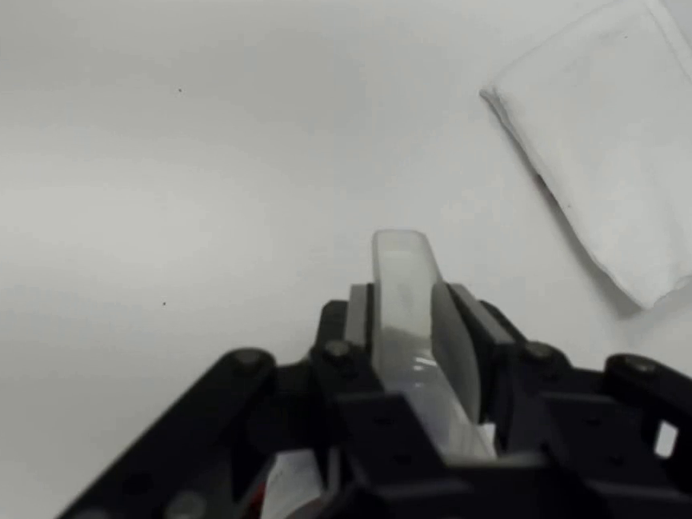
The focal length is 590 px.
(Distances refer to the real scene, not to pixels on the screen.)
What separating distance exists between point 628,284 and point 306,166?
0.213 metres

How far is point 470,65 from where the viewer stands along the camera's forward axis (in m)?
0.391

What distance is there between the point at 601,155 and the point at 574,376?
0.971 ft

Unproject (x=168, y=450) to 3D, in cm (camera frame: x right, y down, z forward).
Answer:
(-2.9, 3.2, 9.5)

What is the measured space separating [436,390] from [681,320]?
1.057 feet

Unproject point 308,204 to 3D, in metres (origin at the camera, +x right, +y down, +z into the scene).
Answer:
(-0.023, -0.033, 0.349)

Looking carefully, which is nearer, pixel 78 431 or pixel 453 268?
pixel 78 431

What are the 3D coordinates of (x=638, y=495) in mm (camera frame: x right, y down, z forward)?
(41, 33, 87)

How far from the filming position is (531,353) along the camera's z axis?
13.1 cm

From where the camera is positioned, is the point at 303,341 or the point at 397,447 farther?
the point at 303,341

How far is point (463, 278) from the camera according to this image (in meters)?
0.370

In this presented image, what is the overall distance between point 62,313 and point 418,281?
21.1 cm

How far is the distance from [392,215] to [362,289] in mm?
202

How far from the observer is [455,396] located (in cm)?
15.4

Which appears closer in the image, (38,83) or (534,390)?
(534,390)

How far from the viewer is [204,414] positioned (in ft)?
0.341

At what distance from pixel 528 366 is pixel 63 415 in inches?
10.16

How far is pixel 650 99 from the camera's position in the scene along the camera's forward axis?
0.391 m

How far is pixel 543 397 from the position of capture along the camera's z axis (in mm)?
110

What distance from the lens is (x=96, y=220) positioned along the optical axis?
0.315 m

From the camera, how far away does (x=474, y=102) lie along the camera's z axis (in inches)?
15.30

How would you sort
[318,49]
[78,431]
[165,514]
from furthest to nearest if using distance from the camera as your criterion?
[318,49], [78,431], [165,514]

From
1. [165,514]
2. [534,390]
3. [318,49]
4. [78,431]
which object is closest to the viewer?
[165,514]
